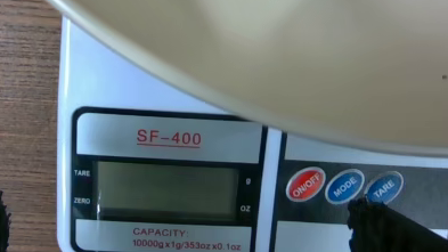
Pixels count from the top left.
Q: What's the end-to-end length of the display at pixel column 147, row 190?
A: 5.0 cm
